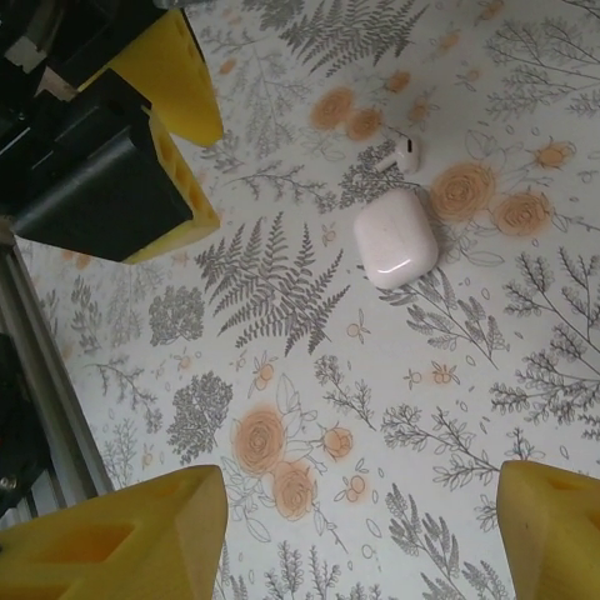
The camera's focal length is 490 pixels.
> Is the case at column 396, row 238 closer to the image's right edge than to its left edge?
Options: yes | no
yes
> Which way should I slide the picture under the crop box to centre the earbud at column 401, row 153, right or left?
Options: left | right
left
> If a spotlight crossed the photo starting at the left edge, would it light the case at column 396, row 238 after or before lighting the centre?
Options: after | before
after
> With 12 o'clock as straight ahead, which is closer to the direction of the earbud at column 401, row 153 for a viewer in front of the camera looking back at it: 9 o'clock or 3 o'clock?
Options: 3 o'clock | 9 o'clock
9 o'clock
